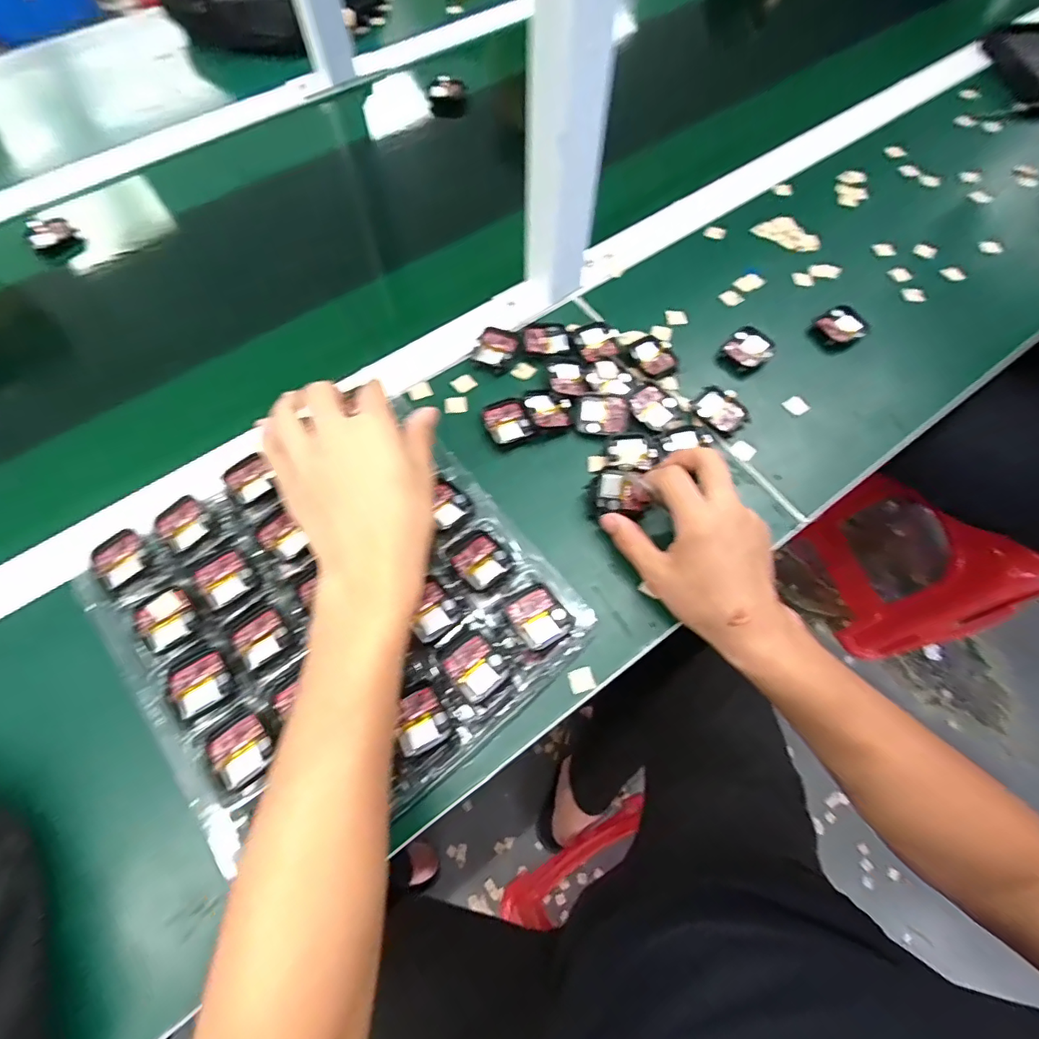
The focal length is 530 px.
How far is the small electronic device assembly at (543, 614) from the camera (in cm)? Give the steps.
Endpoints: (518, 593), (557, 643)
Physical span ~ 4.4 cm
Span in pixels = sqrt((557 - 518)**2 + (643 - 593)**2) = 63 px
Depth = focal length * physical span / span in pixels = 530 * 4.4 / 63 = 37.0 cm
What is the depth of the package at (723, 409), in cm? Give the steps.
Endpoints: (702, 391), (738, 430)
Physical span ~ 4.7 cm
Span in pixels = sqrt((738 - 702)**2 + (430 - 391)**2) = 53 px
Depth = focal length * physical span / span in pixels = 530 * 4.7 / 53 = 47.0 cm
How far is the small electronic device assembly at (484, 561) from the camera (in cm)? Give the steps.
Endpoints: (461, 539), (499, 584)
Physical span ~ 4.3 cm
Span in pixels = sqrt((499 - 461)**2 + (584 - 539)**2) = 59 px
Depth = focal length * physical span / span in pixels = 530 * 4.3 / 59 = 38.6 cm
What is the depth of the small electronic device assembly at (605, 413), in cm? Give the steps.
Endpoints: (573, 416), (630, 416)
Physical span ~ 4.8 cm
Span in pixels = 630 - 573 = 57 px
Depth = focal length * physical span / span in pixels = 530 * 4.8 / 57 = 44.6 cm
